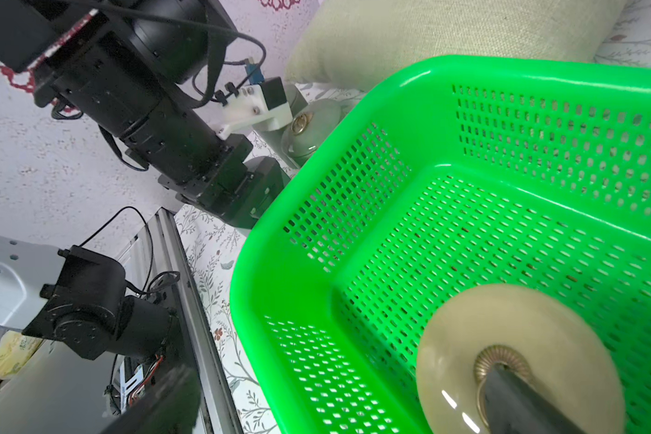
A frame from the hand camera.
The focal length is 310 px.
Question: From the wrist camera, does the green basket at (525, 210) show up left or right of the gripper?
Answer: Right.

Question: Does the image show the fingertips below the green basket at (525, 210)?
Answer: Yes.

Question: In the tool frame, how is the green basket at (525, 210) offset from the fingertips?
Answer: 0.153 m right / 0.026 m down / 0.171 m forward.

